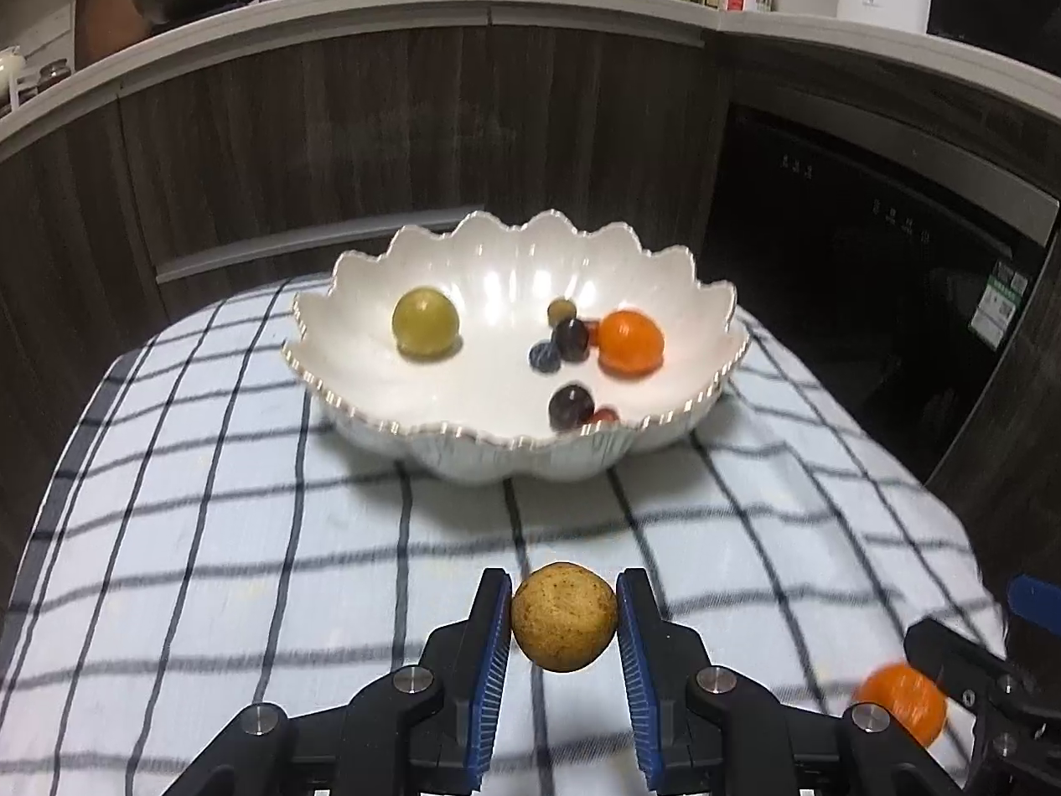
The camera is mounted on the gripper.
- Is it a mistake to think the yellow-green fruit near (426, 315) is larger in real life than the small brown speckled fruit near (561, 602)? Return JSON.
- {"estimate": "no"}
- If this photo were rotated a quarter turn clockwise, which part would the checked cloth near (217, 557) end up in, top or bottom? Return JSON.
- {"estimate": "top"}
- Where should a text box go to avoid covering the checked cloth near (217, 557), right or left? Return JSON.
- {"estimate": "right"}
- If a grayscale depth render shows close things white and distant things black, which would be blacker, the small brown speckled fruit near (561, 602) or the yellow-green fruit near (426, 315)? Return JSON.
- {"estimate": "the yellow-green fruit"}
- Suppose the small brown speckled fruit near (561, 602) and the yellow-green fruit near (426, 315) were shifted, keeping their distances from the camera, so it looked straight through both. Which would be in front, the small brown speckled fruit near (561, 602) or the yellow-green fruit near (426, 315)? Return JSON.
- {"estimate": "the small brown speckled fruit"}
